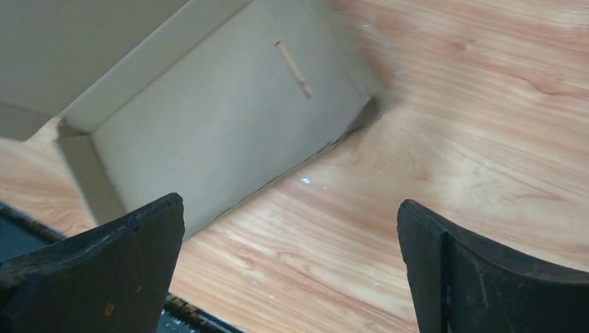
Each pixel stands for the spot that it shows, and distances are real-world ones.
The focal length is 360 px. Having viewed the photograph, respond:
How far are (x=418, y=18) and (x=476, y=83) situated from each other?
2.31 inches

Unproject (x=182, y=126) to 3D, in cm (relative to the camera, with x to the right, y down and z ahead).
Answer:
(-9.2, -3.3, 29.9)

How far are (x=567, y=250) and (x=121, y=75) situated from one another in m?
0.349

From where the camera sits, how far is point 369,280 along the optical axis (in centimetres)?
26.1

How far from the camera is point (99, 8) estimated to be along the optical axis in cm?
23.4

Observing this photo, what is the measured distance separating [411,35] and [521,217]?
0.462ft

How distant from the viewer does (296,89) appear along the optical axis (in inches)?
10.51

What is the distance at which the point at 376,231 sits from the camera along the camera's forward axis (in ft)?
0.844

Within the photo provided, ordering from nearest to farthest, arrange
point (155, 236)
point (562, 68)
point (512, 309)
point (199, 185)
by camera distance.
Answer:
point (512, 309), point (155, 236), point (562, 68), point (199, 185)

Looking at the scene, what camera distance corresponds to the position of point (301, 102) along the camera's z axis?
26.7 cm

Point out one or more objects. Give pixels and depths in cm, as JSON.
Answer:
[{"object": "box", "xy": [205, 103], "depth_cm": 29.1}]

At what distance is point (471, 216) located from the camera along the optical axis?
0.237 metres

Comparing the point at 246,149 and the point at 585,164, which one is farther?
the point at 246,149

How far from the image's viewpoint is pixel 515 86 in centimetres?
22.4

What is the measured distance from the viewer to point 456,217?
9.46 inches

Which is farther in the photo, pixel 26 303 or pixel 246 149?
pixel 246 149

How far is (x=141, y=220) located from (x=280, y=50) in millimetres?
191

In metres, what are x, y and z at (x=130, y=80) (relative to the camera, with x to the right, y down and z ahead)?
(-0.137, -0.072, 0.300)
